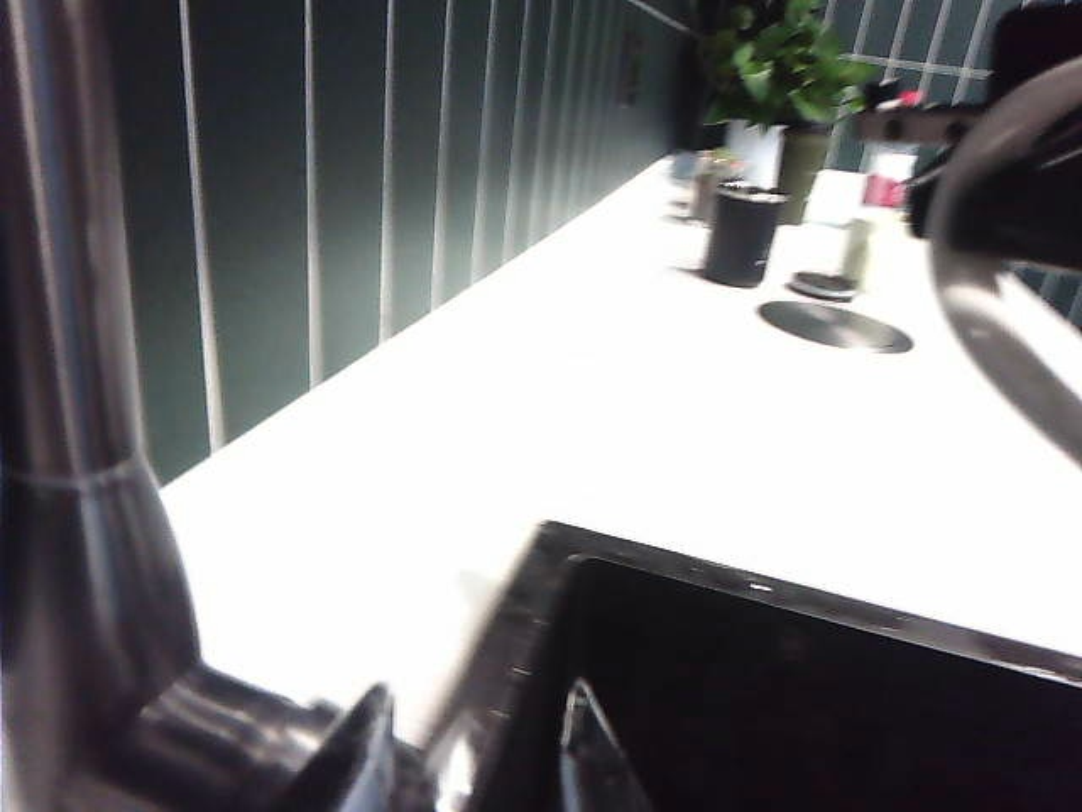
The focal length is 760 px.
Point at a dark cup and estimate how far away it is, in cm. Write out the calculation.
Position in the image: (744, 235)
Edges: (727, 284), (754, 184)
Span in pixels = √((754 - 727)² + (284 - 184)²) = 104 px
Real span ≈ 11.7 cm
Distance = focal length · real span / span in pixels = 760 · 11.7 / 104 = 85.5 cm
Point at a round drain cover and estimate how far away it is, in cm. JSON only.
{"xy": [832, 325], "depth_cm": 80.4}
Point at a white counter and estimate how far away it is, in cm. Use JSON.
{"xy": [558, 389], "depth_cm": 57.6}
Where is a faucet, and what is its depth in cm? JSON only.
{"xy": [70, 425], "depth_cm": 13.8}
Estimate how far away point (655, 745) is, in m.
0.402
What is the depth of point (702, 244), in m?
1.089
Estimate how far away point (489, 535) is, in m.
0.396
